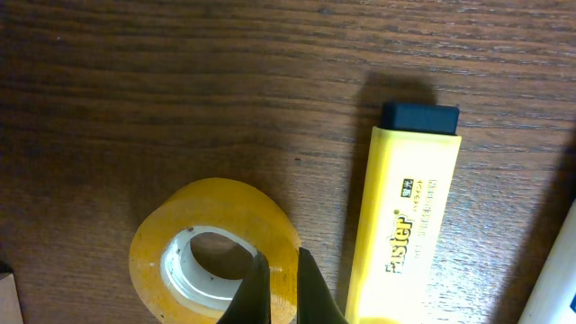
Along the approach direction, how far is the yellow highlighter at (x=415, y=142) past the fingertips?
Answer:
Roughly 0.3 inches ahead of the tips.
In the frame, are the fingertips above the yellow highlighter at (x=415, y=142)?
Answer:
No.
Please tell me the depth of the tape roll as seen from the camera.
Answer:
Somewhere near 3.5 inches.
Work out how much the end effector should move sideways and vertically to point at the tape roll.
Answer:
Adjust 0.8 inches to the left and 0.8 inches up.
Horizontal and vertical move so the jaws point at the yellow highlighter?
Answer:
Shift it 1.5 inches to the right and 1.6 inches up.
